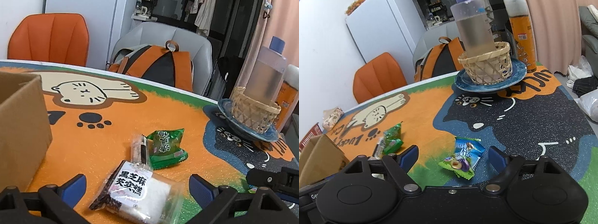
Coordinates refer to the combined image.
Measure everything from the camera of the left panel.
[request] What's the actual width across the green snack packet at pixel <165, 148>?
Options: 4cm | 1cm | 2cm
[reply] 4cm
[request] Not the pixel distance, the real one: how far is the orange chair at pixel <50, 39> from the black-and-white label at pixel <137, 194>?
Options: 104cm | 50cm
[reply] 104cm
